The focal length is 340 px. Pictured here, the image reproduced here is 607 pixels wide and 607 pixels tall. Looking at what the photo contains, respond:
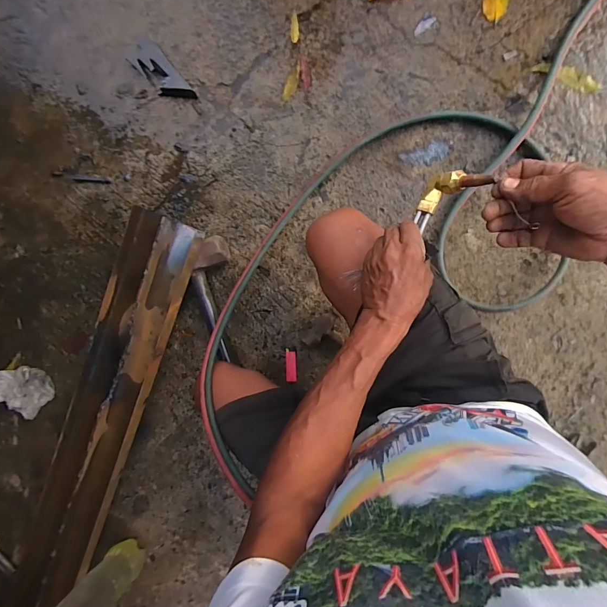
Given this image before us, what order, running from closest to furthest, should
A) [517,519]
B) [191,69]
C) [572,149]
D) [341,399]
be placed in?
[517,519] < [341,399] < [572,149] < [191,69]

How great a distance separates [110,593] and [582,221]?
976mm

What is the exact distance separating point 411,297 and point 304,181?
0.440m

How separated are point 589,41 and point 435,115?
0.289 metres

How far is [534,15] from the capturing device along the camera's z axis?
2.253 ft

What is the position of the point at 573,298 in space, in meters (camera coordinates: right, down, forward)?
(0.529, -0.006, 0.683)

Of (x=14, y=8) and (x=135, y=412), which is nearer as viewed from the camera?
(x=135, y=412)

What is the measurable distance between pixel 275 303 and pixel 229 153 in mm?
339

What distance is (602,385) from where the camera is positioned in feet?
2.306

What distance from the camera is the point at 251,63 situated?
759 millimetres

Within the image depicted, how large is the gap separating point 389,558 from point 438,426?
150 millimetres

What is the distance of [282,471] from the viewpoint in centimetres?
34.2

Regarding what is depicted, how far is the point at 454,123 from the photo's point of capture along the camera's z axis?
70.5 centimetres

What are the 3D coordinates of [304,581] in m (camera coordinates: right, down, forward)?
(0.000, 0.194, 0.228)

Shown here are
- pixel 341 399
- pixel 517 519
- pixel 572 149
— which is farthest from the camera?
pixel 572 149

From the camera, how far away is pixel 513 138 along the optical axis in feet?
2.204

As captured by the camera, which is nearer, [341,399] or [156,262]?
[341,399]

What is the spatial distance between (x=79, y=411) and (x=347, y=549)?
0.713 meters

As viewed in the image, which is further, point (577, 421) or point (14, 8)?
point (14, 8)

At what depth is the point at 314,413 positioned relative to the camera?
37.1cm

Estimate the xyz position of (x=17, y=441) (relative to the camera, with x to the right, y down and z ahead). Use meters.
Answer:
(-0.679, 0.329, 0.790)

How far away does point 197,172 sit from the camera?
2.555ft

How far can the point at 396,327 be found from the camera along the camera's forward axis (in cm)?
40.5
